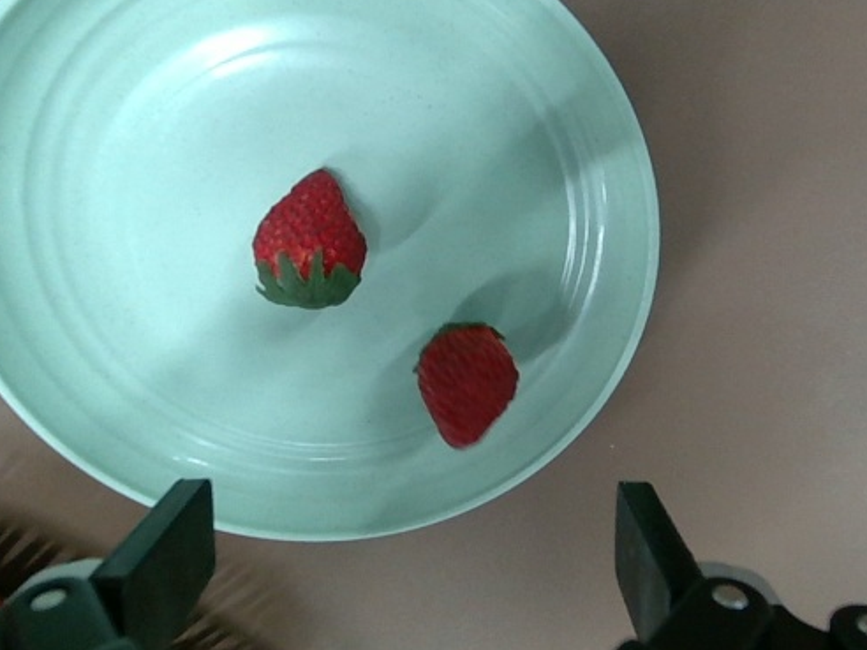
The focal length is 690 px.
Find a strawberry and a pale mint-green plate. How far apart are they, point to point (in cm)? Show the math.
Strawberry: at (307, 247), depth ~ 18.3 cm
Pale mint-green plate: at (217, 44), depth ~ 18.5 cm
Gap across the image ~ 6.1 cm
Depth gap = 18.5 - 18.3 = 0.2 cm
Total distance = sqrt(gap across the image**2 + depth gap**2) = sqrt(6.1**2 + 0.2**2) = 6.1 cm
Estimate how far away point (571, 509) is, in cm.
26.6
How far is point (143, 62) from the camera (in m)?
0.185
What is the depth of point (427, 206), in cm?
20.8
